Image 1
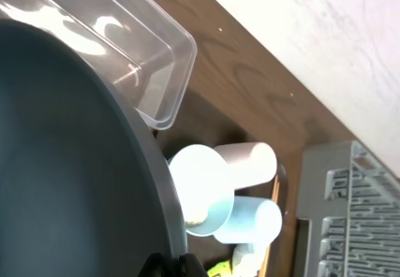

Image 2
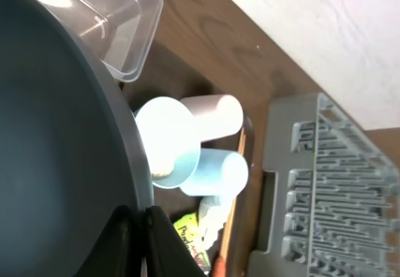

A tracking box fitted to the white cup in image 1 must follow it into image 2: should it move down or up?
up
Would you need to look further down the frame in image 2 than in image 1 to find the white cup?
no
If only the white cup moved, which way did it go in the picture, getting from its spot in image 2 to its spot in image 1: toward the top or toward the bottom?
toward the bottom
